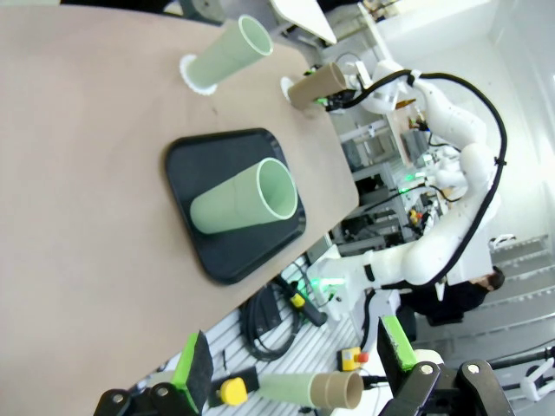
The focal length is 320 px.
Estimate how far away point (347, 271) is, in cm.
96.2
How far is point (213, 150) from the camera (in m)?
0.577
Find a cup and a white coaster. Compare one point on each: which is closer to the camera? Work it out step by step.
Cup: at (258, 195), depth ≈ 39.4 cm
White coaster: at (205, 91), depth ≈ 59.7 cm
Compare the depths: 39.4 < 59.7
Closer: cup
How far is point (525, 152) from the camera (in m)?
3.108
